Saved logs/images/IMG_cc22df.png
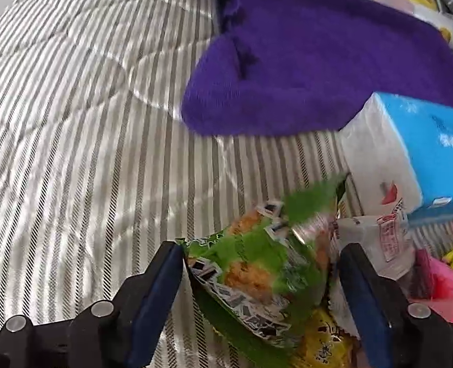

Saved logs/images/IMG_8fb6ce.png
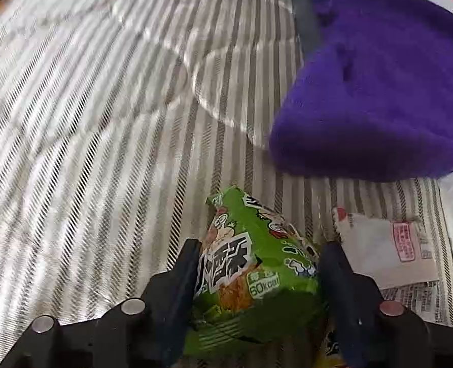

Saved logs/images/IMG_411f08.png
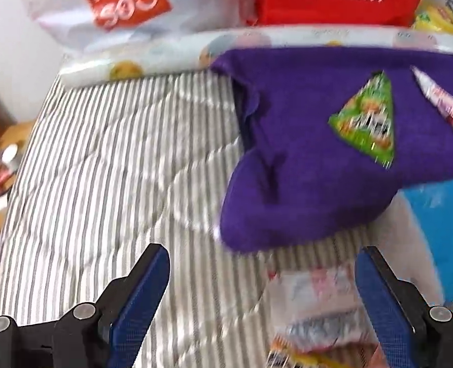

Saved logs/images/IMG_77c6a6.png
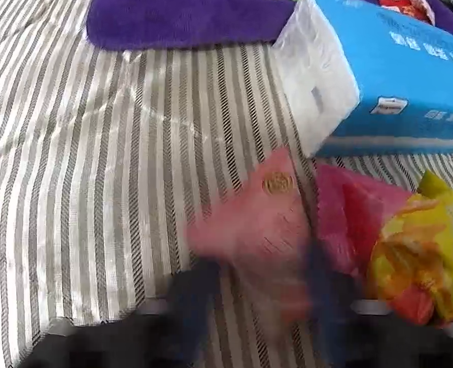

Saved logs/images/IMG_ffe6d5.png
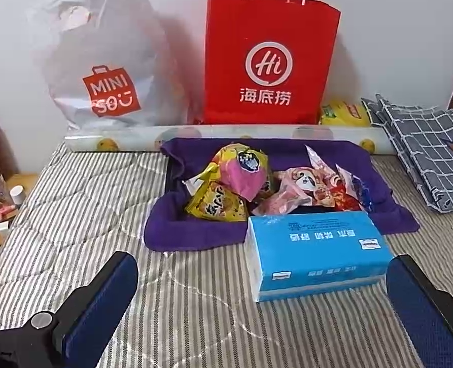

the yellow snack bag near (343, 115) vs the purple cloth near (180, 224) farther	yellow snack bag
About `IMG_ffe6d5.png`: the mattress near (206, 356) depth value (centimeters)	27.9
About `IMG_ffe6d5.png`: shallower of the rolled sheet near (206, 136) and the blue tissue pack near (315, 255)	blue tissue pack
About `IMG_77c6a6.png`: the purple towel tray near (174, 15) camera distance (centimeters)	16.1
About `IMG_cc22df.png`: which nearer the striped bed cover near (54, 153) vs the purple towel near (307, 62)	striped bed cover
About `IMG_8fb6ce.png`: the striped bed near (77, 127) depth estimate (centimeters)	15.0
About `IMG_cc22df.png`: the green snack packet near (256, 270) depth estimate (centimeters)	10.6
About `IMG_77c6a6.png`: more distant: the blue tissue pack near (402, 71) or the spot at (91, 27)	spot at (91, 27)
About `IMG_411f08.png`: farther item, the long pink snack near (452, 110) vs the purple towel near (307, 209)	long pink snack
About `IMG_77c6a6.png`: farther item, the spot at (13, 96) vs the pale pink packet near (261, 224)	spot at (13, 96)
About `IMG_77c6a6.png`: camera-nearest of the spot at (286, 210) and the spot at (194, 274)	spot at (194, 274)
